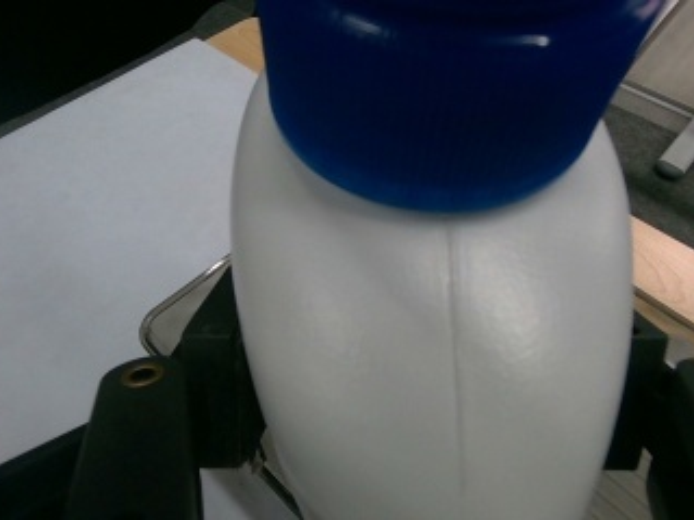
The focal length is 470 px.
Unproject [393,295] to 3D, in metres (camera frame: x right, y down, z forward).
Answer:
(0.006, 0.005, 0.063)

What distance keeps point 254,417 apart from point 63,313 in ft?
0.815

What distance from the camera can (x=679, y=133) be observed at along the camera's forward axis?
4.183 feet

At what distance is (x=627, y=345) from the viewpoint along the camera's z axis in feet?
0.228

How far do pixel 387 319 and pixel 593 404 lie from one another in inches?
1.21

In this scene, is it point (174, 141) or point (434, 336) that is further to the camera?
point (174, 141)

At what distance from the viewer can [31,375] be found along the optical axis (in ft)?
0.841

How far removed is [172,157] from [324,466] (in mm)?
324

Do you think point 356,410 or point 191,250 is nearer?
point 356,410

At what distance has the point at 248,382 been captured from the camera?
0.077m

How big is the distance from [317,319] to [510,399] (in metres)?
0.027

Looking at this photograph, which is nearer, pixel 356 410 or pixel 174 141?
pixel 356 410

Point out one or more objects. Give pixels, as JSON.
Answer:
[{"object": "blue cap", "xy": [441, 98]}]

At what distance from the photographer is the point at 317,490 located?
0.068 metres

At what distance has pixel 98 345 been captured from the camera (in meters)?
0.266

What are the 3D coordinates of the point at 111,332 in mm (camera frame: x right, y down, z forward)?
(-133, 41, 270)

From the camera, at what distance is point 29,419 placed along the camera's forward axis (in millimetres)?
244

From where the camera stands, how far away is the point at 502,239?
0.211ft
